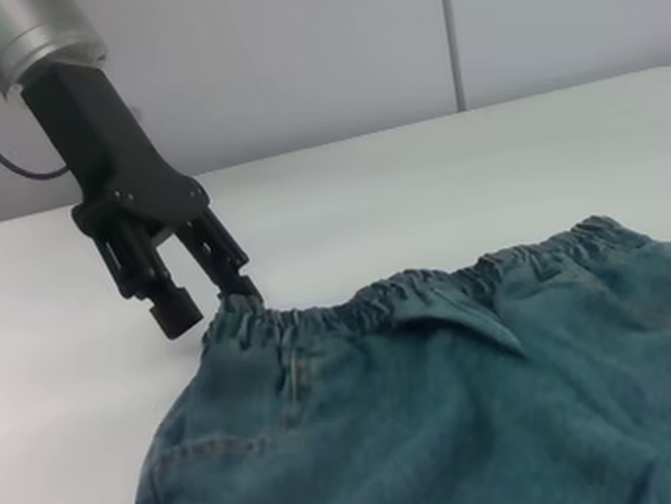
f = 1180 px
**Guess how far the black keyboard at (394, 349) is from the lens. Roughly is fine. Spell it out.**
No black keyboard visible.

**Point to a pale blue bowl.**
Not visible.

